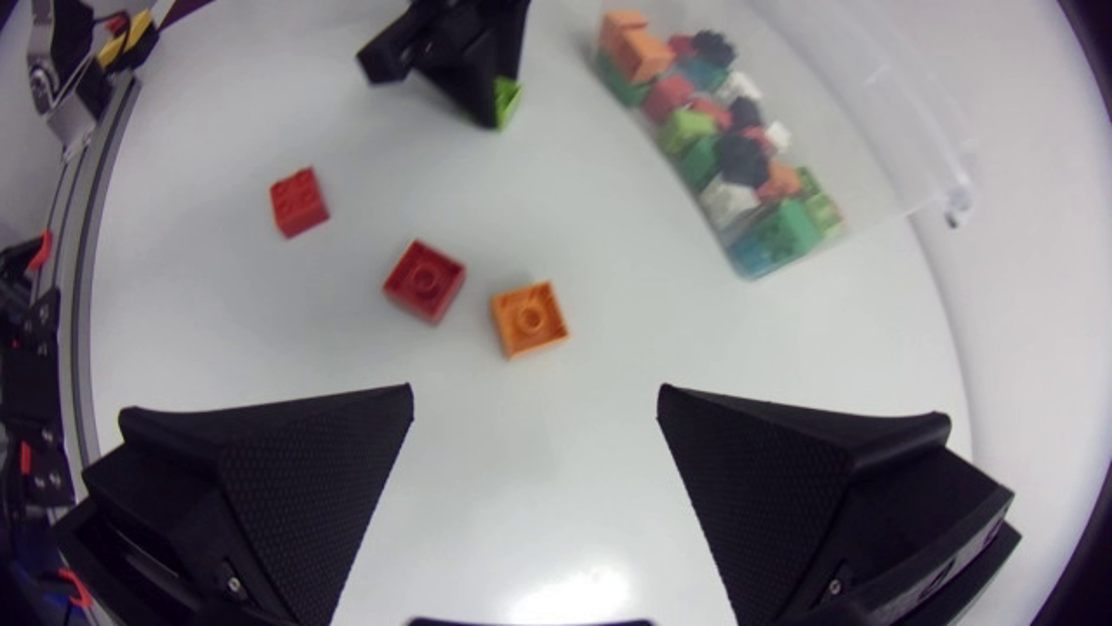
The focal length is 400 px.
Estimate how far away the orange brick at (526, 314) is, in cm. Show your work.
True size ≈ 3.1 cm
Edge pixels: (518, 289), (537, 346)
Size in the image = √((537 − 518)² + (346 − 289)²) = 60 px
Depth = focal length × true size ÷ size in the image = 400 × 3.1 ÷ 60 = 20.7 cm
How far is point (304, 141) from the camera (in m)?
0.231
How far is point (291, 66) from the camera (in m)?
0.253
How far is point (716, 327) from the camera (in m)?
0.239
